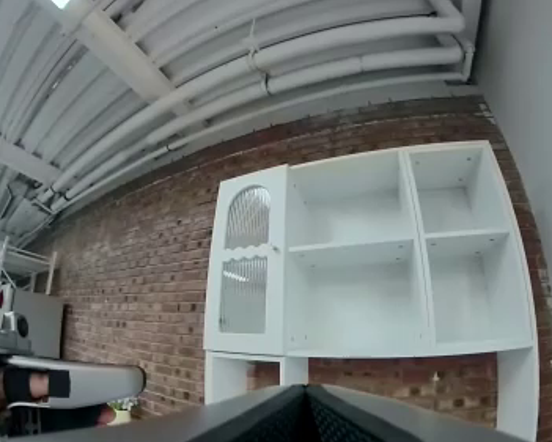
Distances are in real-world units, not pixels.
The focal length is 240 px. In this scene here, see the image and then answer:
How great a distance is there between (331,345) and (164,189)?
1.559 meters

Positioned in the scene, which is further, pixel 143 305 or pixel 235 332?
pixel 143 305

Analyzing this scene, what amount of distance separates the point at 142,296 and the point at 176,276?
329mm

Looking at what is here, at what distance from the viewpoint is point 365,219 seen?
2.961 ft

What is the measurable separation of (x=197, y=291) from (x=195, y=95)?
3.511 feet

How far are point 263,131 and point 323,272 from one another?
103.6 cm

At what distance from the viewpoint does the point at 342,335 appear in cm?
75.4

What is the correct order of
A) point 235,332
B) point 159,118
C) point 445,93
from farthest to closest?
1. point 159,118
2. point 445,93
3. point 235,332

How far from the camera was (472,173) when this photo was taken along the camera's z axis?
2.313 feet

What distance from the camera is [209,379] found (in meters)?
0.659

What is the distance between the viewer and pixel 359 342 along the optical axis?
719mm

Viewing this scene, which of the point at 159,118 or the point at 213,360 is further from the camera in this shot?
the point at 159,118

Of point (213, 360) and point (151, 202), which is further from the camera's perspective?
point (151, 202)

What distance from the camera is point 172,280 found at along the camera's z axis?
4.344 ft

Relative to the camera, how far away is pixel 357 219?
91.5cm

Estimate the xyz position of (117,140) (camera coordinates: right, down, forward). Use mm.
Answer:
(-1103, -591, 1547)

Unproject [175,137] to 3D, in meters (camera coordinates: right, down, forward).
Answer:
(-0.705, -0.596, 1.648)

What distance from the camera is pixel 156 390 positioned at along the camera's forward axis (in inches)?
42.24

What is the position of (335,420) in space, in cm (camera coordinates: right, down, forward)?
(2.1, 7.5, 6.7)

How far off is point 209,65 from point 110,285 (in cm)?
168.5

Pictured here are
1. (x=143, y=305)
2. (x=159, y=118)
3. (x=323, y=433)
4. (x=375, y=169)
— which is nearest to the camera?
(x=323, y=433)

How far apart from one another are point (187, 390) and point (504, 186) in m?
1.580

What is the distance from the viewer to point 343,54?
1098 mm
